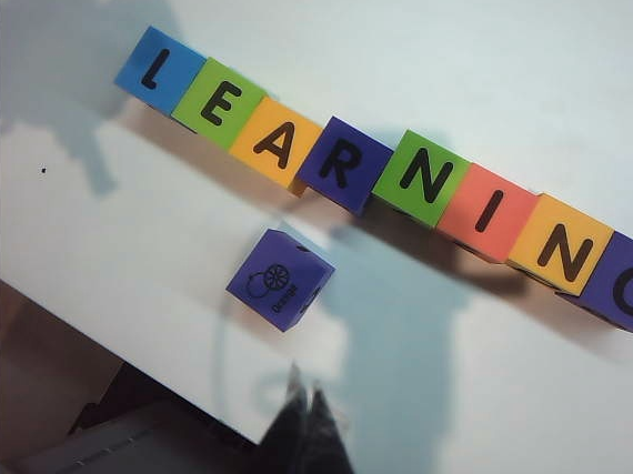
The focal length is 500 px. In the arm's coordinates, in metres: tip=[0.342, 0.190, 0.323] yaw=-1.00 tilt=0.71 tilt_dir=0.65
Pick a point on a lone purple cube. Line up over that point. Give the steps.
Lone purple cube: pixel (280, 280)
Where the gripper would land: (374, 312)
Error right in the picture ≈ -0.064 m
Error up in the picture ≈ 0.023 m
Picture right, in the arm's axes = (cos(yaw), sin(yaw)) = (cos(-1.00), sin(-1.00)) = (0.540, -0.841)
Picture up, in the arm's axes = (-sin(yaw), cos(yaw)) = (0.841, 0.540)
Move = error right × picture right + error up × picture up = -0.064 × (0.540, -0.841) + 0.023 × (0.841, 0.540) = (-0.015, 0.066) m
Target = tip + move = (0.342, 0.190) + (-0.015, 0.066) = (0.327, 0.256) m
Distance to move = √((-0.015)² + 0.066²) = 0.068 m
Lined up to begin with (within 0.02 m)? 0.068 ≥ 0.02, so no
